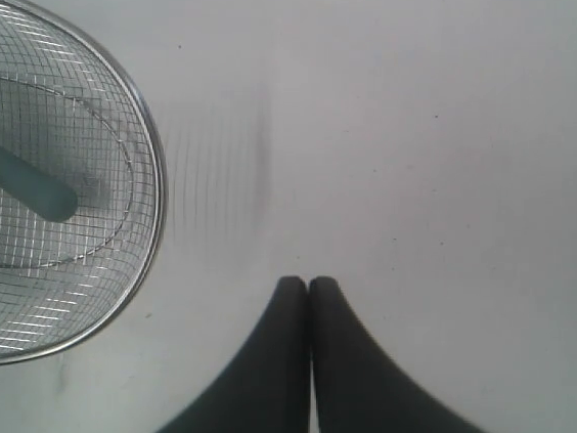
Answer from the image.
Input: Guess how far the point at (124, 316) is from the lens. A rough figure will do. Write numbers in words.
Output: thirty-four centimetres
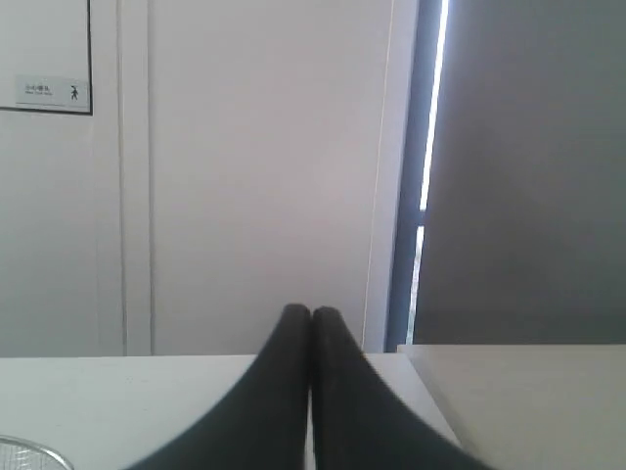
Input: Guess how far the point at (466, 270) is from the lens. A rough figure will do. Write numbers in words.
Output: one hundred seven centimetres
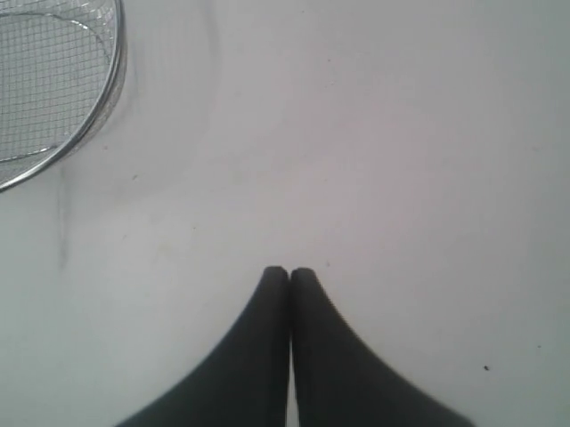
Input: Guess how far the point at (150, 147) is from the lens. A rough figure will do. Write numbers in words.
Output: thirty-three centimetres
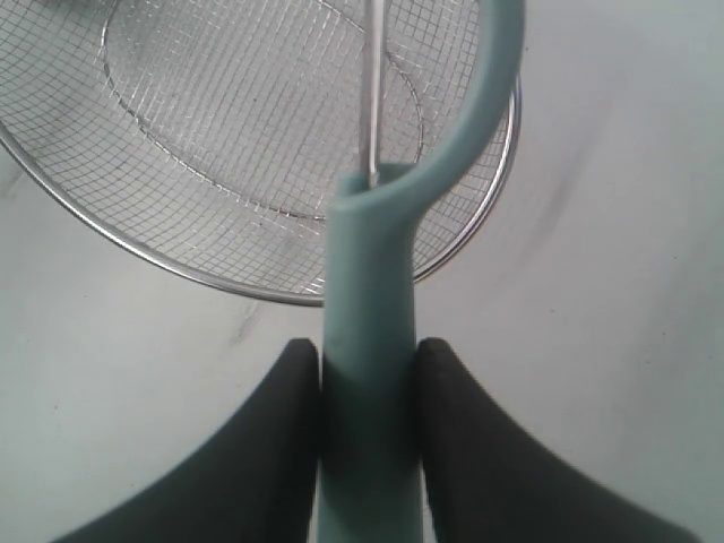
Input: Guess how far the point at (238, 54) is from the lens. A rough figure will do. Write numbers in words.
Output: thirty-four centimetres
